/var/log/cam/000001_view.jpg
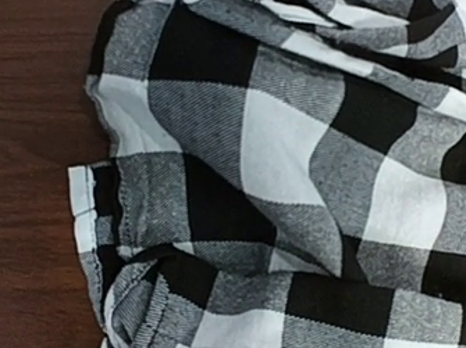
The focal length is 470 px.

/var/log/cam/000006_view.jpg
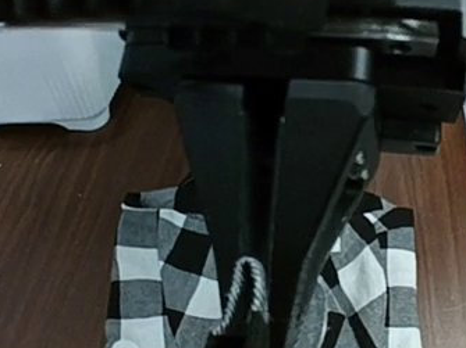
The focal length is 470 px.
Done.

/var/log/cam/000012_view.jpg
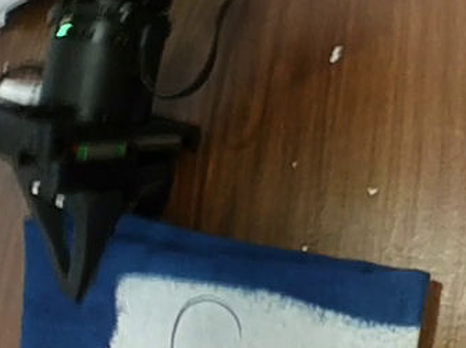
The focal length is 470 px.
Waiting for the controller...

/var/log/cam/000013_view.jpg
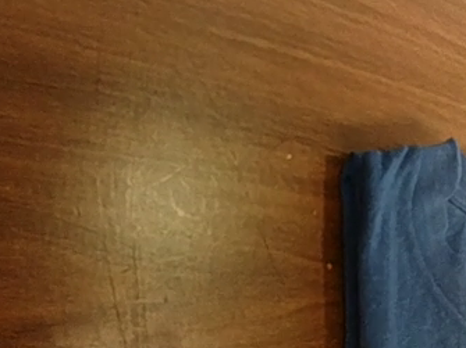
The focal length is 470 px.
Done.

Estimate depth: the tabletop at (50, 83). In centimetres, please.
14.9 cm
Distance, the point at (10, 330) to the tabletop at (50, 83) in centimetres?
8.2 cm
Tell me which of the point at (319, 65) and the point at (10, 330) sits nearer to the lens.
the point at (10, 330)
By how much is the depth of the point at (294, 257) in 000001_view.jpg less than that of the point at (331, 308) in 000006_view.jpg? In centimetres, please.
17.0 cm
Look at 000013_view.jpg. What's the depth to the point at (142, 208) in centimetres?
16.0 cm
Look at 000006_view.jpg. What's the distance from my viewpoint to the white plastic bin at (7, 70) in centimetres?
46.9 cm
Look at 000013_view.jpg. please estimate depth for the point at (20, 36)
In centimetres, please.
14.5 cm
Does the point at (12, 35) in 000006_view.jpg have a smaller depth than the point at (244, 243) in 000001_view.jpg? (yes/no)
no
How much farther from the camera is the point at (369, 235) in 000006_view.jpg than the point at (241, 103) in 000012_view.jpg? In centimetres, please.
12.7 cm
